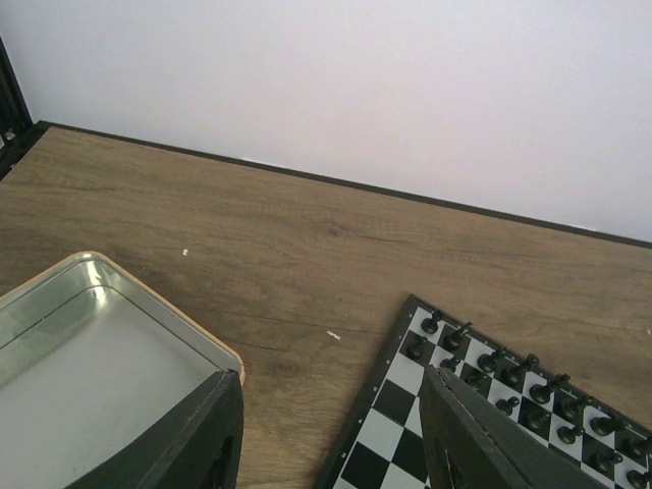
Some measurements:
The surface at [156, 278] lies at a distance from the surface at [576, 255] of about 57.0 cm.
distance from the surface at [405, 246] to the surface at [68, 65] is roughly 47.3 cm
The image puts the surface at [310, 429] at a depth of 34.2 cm.
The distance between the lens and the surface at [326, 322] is 41.4 cm.
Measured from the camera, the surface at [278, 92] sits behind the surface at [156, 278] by 9.6 cm.
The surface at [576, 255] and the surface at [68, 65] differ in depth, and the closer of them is the surface at [68, 65].
